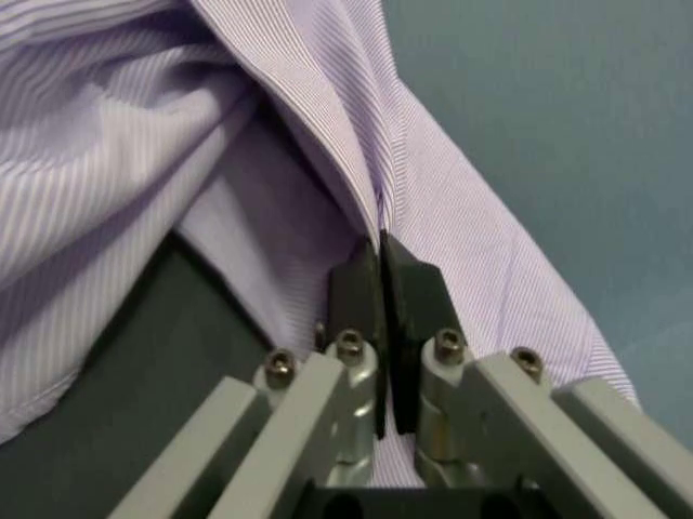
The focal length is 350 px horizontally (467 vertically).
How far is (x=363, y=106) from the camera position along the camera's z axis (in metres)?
0.151

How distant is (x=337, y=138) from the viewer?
0.132 m

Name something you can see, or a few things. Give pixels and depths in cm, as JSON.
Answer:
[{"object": "shirt", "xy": [325, 108], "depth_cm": 13.4}]

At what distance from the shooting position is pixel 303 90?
131 mm
